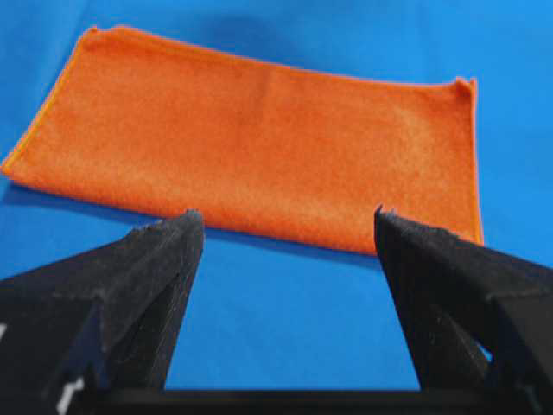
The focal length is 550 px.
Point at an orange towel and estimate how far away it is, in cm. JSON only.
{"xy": [152, 124], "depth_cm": 37.6}
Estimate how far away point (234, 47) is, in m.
0.428
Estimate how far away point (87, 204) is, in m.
0.344
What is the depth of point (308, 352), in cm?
30.3
